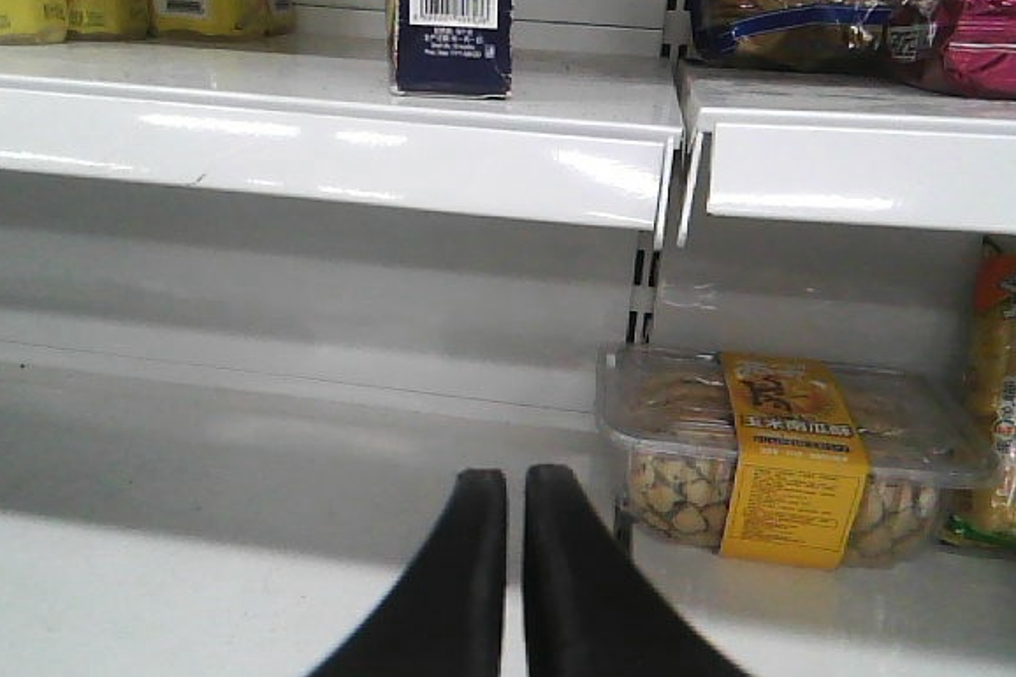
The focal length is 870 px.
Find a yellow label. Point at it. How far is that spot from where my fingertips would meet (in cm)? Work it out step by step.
Where the fingertips would meet: at (513, 531), depth ≈ 12.0 cm
Yellow label: at (802, 458), depth ≈ 50.9 cm
Ahead = object depth - fingertip depth = 50.9 - 12.0 = 38.9 cm
Right of the fingertips ≈ 16.8 cm
Down from the fingertips ≈ 5.4 cm
Straight-line distance = √(ahead² + right² + down²) = √(38.9² + 16.8² + 5.4²) = 42.7 cm
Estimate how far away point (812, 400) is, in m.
0.571
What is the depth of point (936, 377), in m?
0.638
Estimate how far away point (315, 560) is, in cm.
54.5
